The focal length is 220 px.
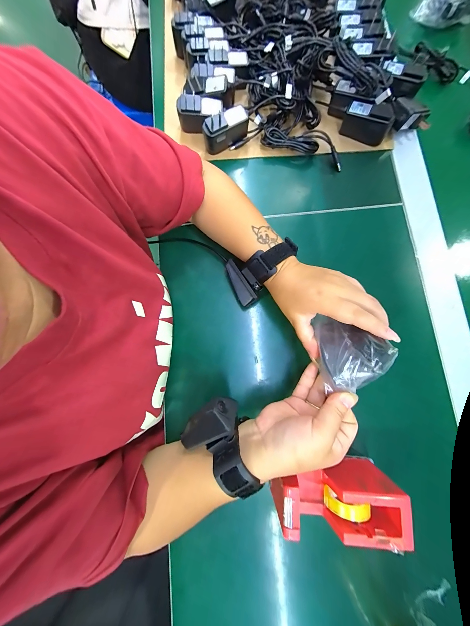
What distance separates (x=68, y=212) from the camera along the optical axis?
0.172 metres

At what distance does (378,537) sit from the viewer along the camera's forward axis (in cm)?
21.2

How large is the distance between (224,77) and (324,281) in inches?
14.22

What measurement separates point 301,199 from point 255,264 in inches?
7.10

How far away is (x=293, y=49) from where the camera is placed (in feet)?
1.100

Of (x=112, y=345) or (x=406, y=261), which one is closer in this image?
(x=112, y=345)

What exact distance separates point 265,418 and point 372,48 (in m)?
0.582

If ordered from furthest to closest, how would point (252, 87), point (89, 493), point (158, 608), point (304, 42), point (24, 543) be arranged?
point (158, 608) > point (252, 87) > point (304, 42) > point (89, 493) > point (24, 543)

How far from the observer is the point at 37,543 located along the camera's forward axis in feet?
0.447

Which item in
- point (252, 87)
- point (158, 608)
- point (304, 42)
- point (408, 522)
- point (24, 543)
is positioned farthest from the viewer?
point (158, 608)

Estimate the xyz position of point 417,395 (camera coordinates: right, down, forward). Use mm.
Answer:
(272, 122, 324)

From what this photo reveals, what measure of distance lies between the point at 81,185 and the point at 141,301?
0.115 m

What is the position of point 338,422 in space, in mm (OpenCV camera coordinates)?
(94, 99, 198)

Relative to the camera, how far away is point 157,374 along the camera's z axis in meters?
0.247

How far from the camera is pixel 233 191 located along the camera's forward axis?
0.945ft

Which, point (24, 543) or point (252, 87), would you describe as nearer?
point (24, 543)

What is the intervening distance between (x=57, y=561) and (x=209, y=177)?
0.380 metres

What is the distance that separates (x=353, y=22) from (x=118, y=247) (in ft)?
1.806

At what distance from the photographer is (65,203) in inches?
6.59

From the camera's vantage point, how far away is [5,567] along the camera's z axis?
122 mm

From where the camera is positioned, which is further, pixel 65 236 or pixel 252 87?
pixel 252 87

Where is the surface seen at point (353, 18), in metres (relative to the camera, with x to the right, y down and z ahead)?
(0.199, -0.494, 0.365)

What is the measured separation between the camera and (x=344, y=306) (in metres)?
0.211
